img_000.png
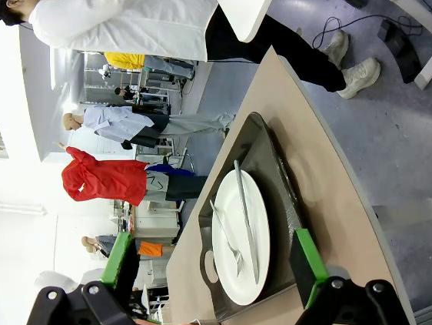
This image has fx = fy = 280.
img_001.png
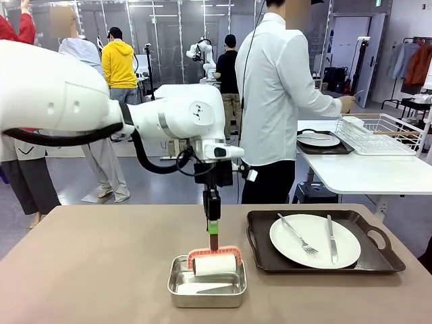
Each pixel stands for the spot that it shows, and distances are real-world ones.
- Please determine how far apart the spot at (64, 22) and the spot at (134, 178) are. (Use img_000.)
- 202 centimeters
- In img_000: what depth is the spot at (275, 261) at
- 42 centimeters
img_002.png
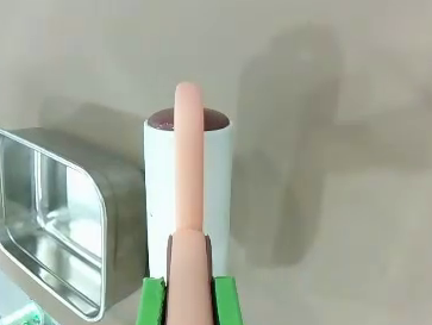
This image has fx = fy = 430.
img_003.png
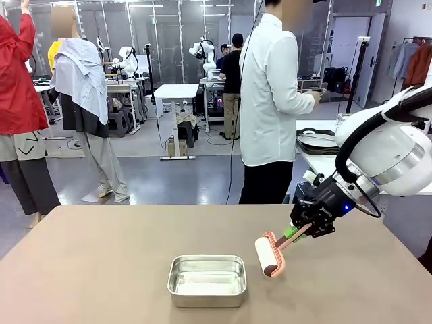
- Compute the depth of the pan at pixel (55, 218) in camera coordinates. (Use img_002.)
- 42 centimeters
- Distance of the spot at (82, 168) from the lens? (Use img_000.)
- 261 centimeters
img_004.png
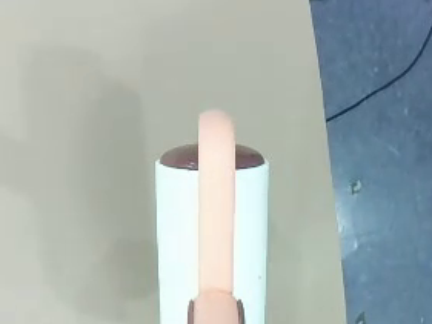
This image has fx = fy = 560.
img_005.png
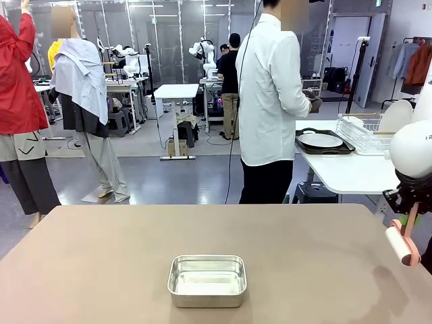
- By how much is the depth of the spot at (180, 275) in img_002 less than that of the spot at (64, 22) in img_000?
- 57 centimeters
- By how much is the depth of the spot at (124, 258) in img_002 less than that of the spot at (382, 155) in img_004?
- 82 centimeters
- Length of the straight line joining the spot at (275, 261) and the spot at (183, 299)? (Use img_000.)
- 68 centimeters
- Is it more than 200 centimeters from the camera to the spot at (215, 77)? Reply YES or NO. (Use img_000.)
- YES
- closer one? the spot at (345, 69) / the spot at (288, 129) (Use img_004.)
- the spot at (288, 129)
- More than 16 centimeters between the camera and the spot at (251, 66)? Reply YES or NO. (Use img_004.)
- YES
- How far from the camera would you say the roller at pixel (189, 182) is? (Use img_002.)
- 16 centimeters
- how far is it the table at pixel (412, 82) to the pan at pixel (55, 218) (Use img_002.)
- 36 centimeters
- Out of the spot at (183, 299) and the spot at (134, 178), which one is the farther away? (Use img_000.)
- the spot at (134, 178)
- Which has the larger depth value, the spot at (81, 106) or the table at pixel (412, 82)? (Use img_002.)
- the spot at (81, 106)
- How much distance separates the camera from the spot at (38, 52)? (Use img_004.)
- 29 centimeters
